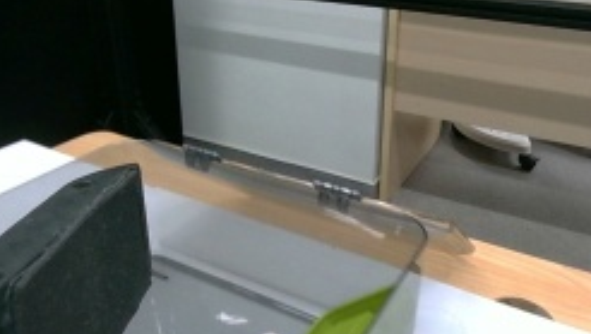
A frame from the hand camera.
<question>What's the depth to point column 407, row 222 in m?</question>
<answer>around 0.28 metres</answer>
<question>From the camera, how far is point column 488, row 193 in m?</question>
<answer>around 1.68 metres</answer>
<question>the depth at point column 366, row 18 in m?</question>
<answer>around 1.40 metres</answer>
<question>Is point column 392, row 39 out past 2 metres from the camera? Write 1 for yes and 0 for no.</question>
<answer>0</answer>
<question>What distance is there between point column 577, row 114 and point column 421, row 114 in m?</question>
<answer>around 0.41 metres</answer>
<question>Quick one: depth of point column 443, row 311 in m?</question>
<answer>around 0.35 metres</answer>
